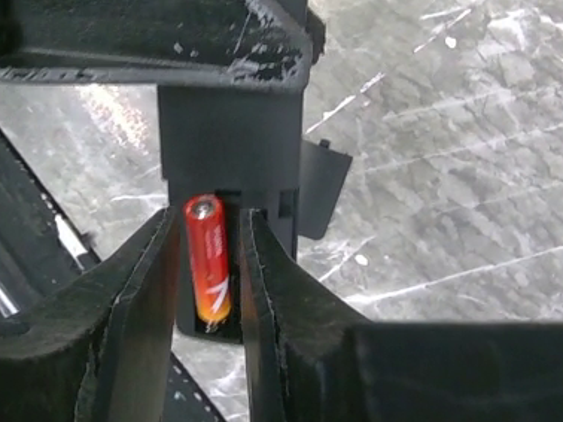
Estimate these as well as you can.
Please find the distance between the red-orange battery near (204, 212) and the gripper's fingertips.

about 0.9 centimeters

